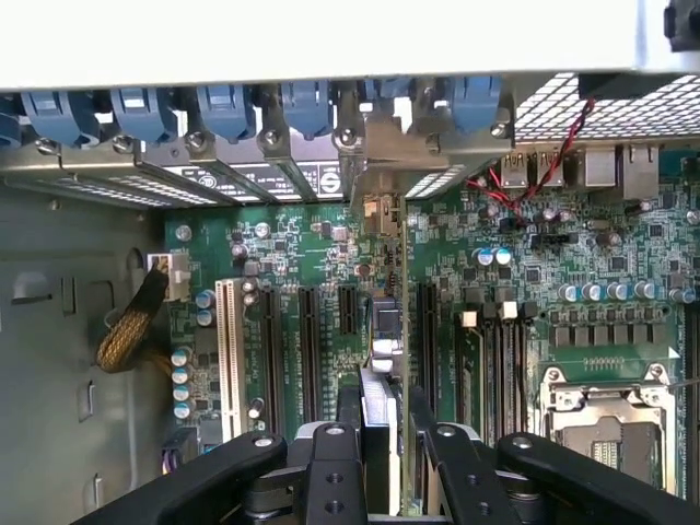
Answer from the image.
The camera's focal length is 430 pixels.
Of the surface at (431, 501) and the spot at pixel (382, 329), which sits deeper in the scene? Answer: the spot at pixel (382, 329)
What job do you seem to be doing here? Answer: handling an expansion card
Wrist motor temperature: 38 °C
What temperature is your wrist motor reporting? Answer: 38 °C
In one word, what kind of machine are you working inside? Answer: computer
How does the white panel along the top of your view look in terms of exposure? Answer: bright and overexposed
